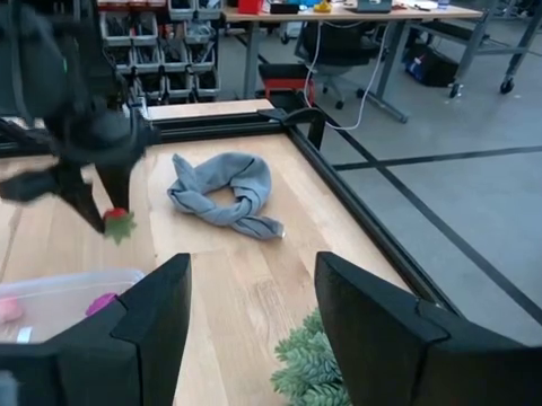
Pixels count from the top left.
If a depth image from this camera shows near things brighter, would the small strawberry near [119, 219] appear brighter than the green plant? No
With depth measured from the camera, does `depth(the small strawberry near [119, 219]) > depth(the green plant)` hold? Yes
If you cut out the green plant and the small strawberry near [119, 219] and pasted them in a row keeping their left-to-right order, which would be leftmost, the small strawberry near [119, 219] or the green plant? The small strawberry
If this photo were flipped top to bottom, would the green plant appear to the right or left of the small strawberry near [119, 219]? Right
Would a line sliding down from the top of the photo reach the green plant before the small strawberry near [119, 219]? No
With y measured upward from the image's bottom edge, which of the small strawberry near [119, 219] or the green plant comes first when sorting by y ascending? The green plant
